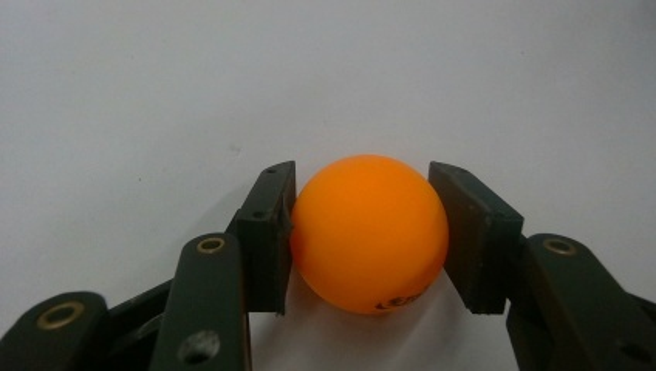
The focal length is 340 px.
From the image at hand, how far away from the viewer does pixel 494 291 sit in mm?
74

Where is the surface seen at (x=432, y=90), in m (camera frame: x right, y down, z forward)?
(0.045, -0.041, 0.143)

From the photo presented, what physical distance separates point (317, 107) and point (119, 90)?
8.1cm

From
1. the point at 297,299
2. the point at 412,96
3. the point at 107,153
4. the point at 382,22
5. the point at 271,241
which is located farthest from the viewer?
the point at 382,22

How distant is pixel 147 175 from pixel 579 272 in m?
0.12

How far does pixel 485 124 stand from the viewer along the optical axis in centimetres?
13.5

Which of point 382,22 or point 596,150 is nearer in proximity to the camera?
point 596,150

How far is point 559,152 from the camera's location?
0.13 m

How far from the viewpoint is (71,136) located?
0.12m

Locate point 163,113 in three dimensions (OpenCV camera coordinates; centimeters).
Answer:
(-6.4, -2.8, 13.0)

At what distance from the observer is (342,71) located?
0.15m

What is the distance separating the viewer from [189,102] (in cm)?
13.4

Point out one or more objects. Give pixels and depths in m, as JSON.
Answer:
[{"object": "ball", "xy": [370, 232], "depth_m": 0.064}]

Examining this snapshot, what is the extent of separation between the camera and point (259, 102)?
135 millimetres

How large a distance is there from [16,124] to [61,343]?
118 mm

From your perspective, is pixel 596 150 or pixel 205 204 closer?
pixel 205 204

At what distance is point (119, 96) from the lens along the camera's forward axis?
13.4cm

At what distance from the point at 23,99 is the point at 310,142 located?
0.375 ft
